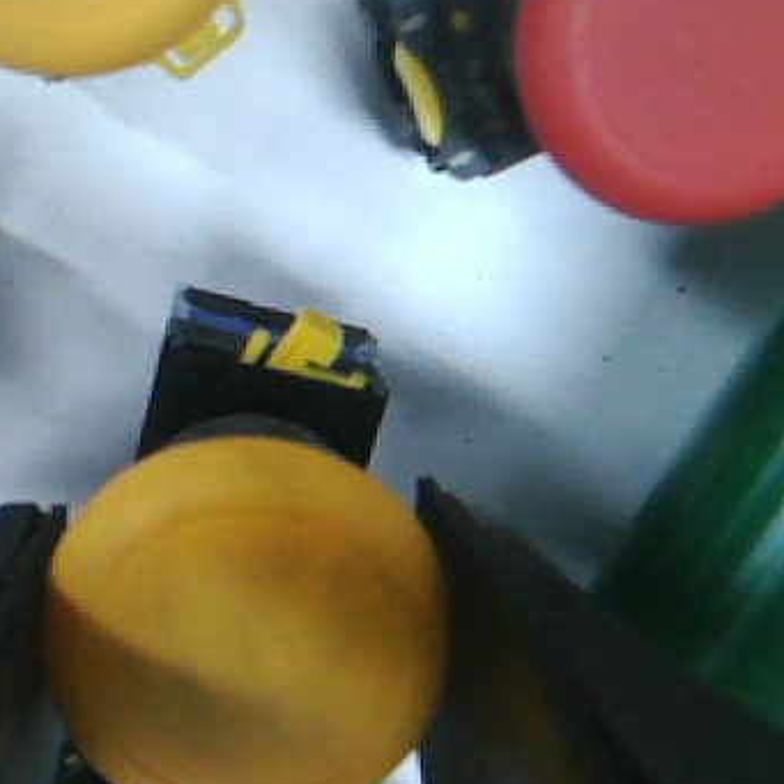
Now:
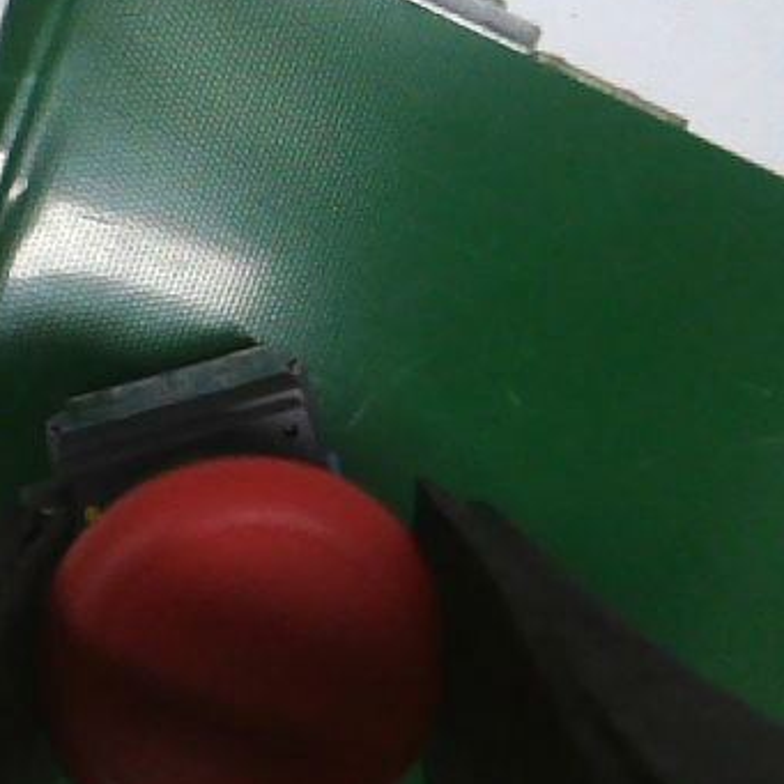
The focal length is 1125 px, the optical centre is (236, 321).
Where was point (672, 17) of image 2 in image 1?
out of view
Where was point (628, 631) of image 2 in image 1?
on the gripper
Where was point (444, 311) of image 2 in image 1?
out of view
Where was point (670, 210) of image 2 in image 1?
out of view
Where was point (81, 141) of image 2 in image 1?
out of view
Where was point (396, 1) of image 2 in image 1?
out of view
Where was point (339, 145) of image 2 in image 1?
out of view
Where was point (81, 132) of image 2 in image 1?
out of view
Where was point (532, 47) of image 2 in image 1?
out of view
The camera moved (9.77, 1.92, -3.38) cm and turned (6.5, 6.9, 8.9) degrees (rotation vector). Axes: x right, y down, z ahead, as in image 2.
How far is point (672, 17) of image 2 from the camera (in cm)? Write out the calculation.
In image 1: out of view, so can't triangulate
Depth by eye ≈ 26.7 cm
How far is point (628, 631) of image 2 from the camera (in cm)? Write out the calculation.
In image 1: it moves with the camera, so can't triangulate
Depth by eye ≈ 9.3 cm
